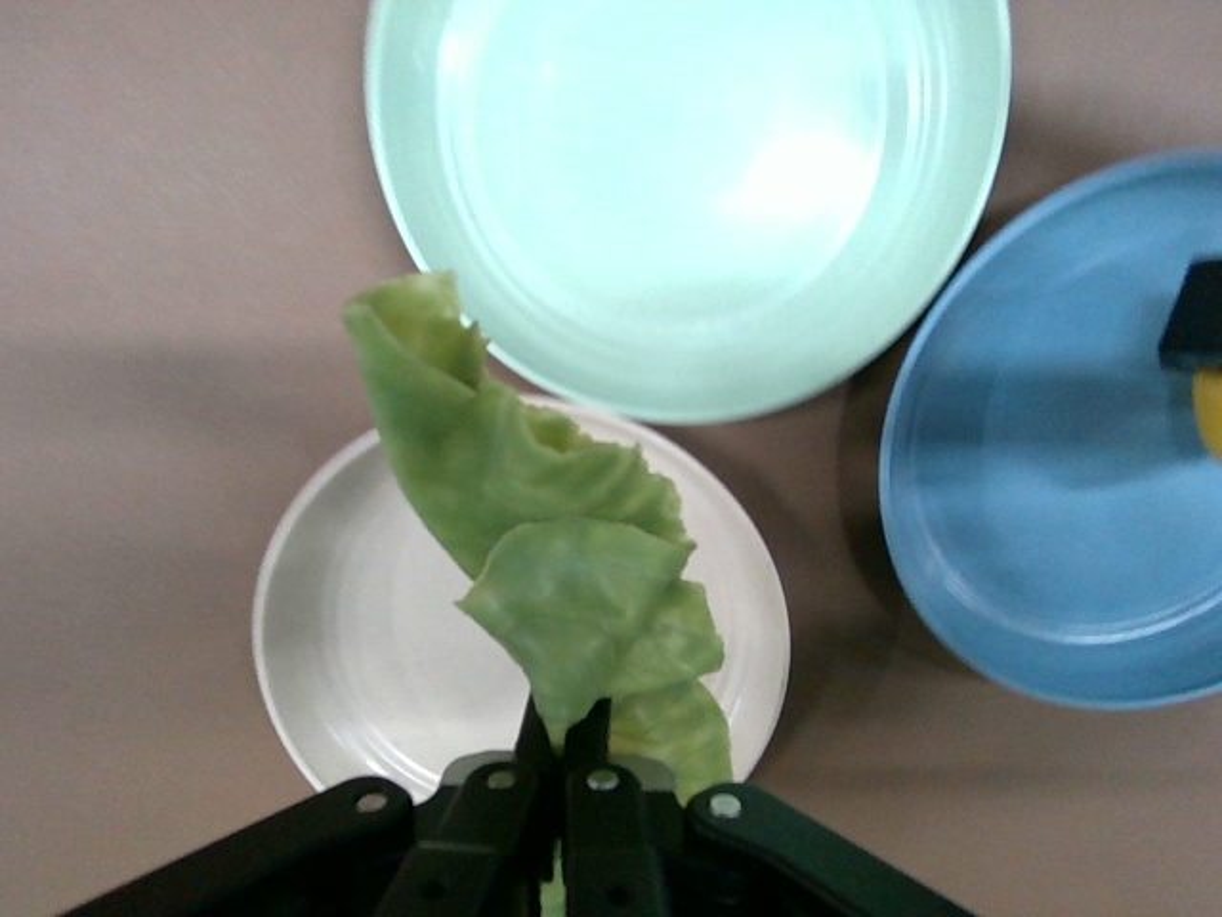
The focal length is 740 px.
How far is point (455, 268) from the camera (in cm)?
24.1
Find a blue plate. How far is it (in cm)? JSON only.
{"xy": [1051, 482], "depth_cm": 27.7}
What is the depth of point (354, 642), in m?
0.29
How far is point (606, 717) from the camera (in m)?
0.14
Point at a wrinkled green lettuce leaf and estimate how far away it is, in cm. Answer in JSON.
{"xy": [566, 533], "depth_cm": 13.0}
